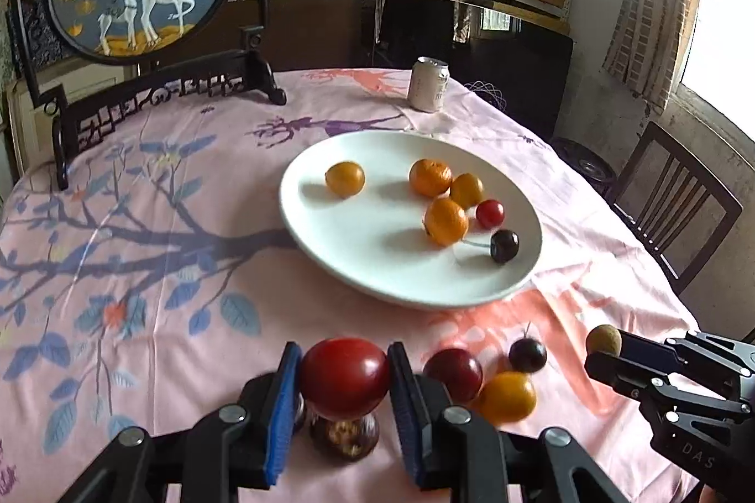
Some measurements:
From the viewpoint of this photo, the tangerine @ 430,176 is 32.7 centimeters away.
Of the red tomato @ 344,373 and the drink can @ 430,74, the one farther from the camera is the drink can.
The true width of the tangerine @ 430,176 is 4.3 centimeters.
